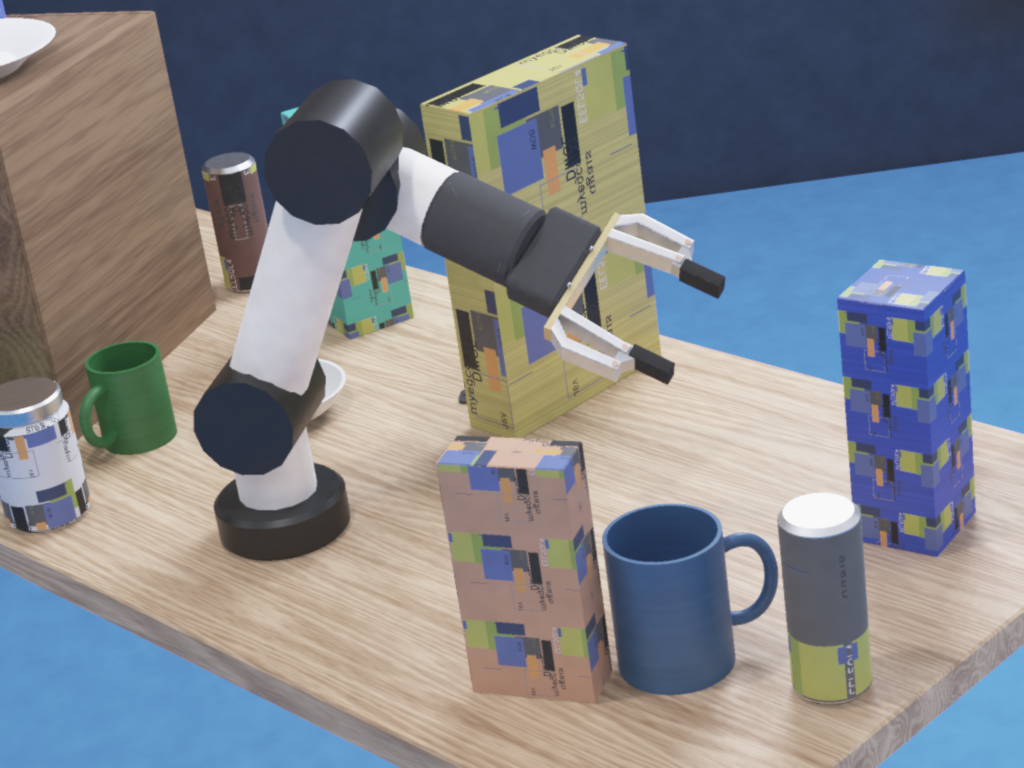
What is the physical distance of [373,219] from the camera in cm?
163.2

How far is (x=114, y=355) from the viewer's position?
193.4 cm

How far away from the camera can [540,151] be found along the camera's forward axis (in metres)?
1.778

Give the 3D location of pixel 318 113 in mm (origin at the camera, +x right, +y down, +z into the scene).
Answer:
(-136, -191, 1550)

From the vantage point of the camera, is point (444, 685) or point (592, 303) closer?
point (444, 685)

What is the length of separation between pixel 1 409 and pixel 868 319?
698 millimetres

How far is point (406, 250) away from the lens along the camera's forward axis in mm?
4261

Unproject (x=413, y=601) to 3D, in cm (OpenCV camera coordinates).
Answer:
(-7.3, 16.1, 162.6)

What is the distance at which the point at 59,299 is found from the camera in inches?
75.43

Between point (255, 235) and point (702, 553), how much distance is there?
0.878 m

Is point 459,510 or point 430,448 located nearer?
point 459,510

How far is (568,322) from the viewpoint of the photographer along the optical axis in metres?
1.596

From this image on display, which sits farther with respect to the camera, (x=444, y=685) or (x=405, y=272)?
(x=405, y=272)

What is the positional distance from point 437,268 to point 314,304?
99.78 inches

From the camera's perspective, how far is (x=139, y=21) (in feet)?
6.646

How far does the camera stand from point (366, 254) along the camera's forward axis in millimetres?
2049

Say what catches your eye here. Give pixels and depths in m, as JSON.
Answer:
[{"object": "mug", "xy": [128, 399], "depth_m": 1.887}]

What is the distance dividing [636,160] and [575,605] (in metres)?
0.543
